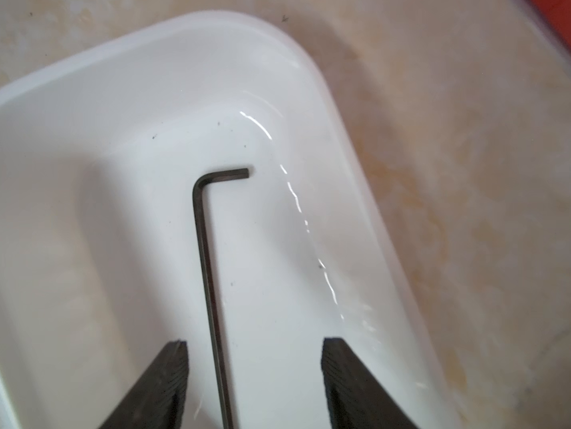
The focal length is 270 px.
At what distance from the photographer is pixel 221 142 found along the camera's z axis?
171 millimetres

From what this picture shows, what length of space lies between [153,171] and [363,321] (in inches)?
6.28

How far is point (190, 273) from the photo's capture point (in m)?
0.165

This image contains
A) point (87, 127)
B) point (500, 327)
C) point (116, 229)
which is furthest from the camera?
point (500, 327)

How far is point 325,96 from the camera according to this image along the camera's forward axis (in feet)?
0.392

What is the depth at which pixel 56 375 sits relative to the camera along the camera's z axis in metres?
0.106

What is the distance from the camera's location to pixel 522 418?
21.0 cm

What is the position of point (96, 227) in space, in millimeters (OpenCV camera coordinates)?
(-117, 8, 152)

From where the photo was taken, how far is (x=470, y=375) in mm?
203

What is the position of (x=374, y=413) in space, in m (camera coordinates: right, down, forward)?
(0.021, 0.045, 0.070)

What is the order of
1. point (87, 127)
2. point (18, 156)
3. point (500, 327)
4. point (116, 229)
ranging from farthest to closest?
point (500, 327) > point (116, 229) > point (87, 127) > point (18, 156)

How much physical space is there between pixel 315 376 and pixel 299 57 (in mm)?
171

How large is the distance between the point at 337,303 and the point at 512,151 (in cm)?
16.3

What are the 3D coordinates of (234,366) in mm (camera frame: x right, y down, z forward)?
(-33, 90, 169)

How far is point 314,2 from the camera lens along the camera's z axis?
0.612 ft

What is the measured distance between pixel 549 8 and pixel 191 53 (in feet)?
0.945

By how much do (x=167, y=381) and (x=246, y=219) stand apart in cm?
10.8

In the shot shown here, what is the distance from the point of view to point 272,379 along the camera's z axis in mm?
173

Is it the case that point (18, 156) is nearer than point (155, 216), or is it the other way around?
point (18, 156)

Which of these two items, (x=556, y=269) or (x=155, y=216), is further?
(x=556, y=269)

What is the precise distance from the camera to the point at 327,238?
17.4 cm

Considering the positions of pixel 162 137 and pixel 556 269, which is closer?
pixel 162 137

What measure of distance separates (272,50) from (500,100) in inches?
7.25
